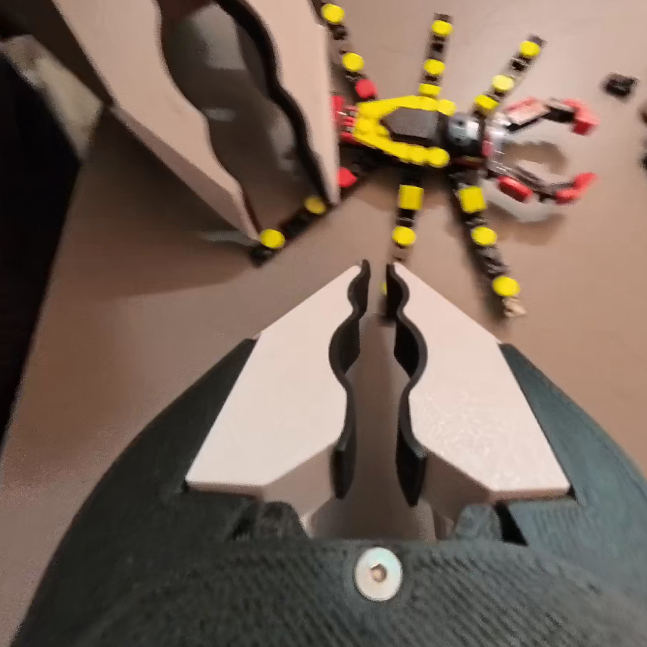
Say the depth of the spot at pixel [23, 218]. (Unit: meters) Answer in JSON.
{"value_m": 0.19}
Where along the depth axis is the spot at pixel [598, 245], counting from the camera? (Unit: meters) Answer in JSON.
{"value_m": 0.16}
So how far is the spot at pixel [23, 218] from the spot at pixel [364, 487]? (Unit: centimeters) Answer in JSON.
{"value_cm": 19}
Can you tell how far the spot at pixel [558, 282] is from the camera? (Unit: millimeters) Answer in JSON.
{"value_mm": 159}
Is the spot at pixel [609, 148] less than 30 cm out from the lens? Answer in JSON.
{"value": true}
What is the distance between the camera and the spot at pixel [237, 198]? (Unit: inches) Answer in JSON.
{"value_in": 6}
